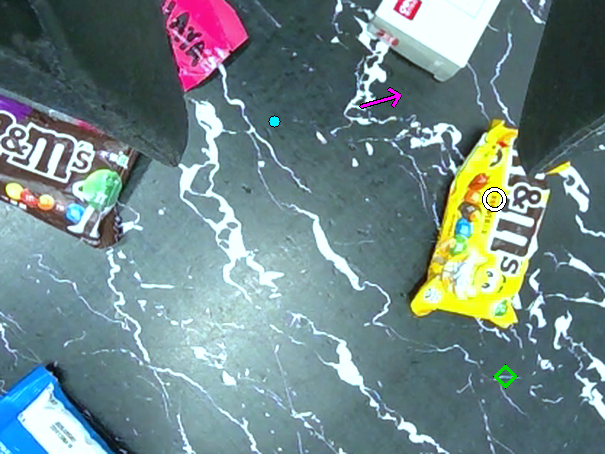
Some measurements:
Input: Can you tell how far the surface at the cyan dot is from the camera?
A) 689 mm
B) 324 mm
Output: B
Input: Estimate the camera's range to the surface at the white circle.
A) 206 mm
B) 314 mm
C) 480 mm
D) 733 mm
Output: B
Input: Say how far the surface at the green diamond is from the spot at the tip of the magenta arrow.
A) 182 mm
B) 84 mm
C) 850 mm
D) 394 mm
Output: A
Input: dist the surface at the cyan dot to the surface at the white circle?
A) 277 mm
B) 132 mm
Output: B
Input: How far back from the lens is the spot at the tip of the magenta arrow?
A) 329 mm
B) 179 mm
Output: A
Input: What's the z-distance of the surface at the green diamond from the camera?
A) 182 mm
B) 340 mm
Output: B
